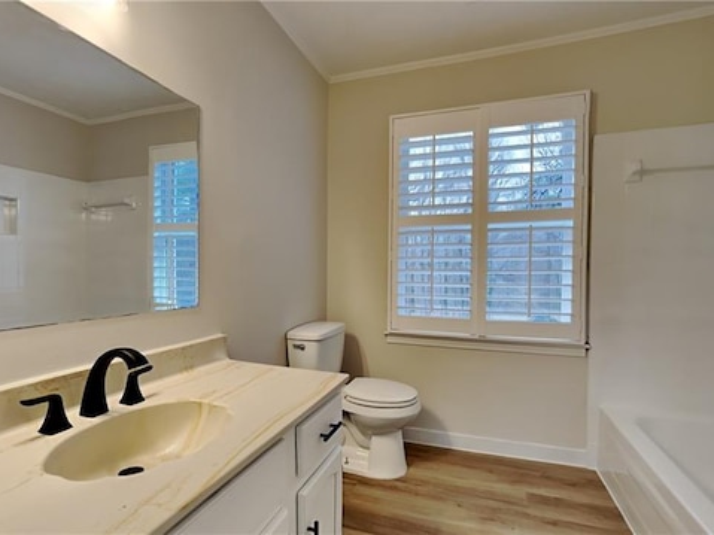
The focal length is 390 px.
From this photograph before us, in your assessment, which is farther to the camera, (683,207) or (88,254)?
(683,207)

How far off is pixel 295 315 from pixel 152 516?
1.70 m

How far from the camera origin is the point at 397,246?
2563mm

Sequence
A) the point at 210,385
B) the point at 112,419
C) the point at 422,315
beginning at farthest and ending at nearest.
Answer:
the point at 422,315 → the point at 210,385 → the point at 112,419

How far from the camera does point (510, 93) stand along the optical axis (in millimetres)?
2375

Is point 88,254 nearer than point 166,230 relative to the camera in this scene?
Yes

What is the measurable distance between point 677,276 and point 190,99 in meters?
2.48

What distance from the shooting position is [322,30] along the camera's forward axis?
2162mm

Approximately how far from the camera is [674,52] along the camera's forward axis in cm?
213

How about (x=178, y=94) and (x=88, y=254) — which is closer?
(x=88, y=254)

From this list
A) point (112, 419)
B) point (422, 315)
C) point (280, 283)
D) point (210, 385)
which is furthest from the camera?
point (422, 315)

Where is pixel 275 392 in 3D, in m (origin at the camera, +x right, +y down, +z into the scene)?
(-0.24, 0.36, 1.13)

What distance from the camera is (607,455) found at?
82.9 inches

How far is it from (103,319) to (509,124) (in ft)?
7.40

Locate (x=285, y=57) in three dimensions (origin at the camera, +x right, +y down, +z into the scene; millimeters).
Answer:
(-390, -1141, 2123)

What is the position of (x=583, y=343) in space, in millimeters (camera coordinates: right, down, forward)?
(1268, 425, 2251)

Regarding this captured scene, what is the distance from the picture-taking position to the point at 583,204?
222 centimetres

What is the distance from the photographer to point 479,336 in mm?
2397

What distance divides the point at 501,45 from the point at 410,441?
8.19 feet

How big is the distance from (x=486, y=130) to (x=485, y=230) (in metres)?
0.59

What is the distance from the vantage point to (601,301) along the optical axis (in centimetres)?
223

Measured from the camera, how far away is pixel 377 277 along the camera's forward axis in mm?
2627

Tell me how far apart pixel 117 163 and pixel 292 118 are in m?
1.24
